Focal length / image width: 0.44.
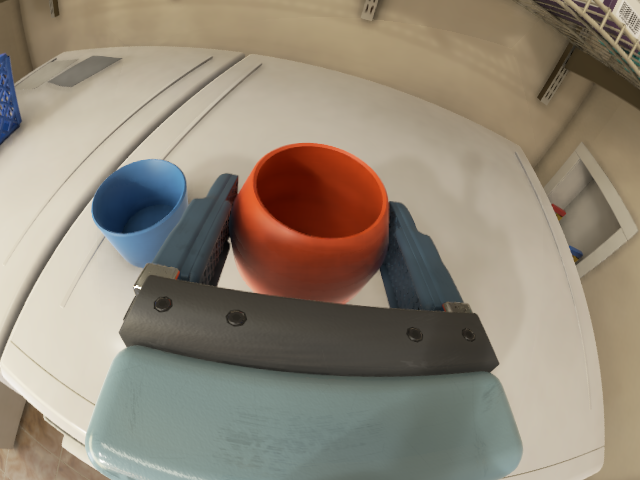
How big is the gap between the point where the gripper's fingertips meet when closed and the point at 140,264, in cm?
15.4

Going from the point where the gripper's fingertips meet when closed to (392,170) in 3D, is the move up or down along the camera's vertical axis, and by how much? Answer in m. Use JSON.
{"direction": "up", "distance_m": 0.073}

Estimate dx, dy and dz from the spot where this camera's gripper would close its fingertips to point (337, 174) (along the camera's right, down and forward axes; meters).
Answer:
(0.015, -0.021, 0.007)

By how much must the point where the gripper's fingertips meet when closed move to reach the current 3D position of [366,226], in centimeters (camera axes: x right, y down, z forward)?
(3.2, 0.9, 1.4)

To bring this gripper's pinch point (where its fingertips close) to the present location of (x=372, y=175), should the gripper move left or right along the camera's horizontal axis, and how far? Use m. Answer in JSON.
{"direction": "right", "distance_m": 0.030}

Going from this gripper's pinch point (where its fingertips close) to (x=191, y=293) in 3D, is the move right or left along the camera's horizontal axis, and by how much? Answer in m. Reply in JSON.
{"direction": "left", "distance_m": 0.026}

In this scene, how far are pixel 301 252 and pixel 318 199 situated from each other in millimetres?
82

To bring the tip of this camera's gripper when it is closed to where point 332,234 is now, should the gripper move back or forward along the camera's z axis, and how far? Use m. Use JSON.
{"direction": "forward", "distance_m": 0.032}

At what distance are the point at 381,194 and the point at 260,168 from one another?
57mm

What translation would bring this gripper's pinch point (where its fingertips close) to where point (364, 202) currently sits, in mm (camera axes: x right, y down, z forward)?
(30, -5, 9)

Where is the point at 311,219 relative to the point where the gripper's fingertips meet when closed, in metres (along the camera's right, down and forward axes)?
(-0.001, 0.003, 0.033)

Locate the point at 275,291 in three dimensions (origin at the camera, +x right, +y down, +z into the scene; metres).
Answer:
(-0.019, 0.022, 0.121)

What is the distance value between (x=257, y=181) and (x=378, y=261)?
0.076m

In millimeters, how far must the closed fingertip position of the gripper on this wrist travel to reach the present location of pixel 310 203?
31

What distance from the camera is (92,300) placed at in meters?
0.177

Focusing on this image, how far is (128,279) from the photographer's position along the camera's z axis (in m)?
0.197

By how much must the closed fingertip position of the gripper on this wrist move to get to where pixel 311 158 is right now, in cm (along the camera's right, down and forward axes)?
(0.0, -2.8, -0.3)

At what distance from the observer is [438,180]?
0.361 metres

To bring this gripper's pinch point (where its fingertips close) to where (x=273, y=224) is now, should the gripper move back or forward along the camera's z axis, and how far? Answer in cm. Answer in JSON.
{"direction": "back", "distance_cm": 4.8}

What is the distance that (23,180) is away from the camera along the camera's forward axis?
219mm
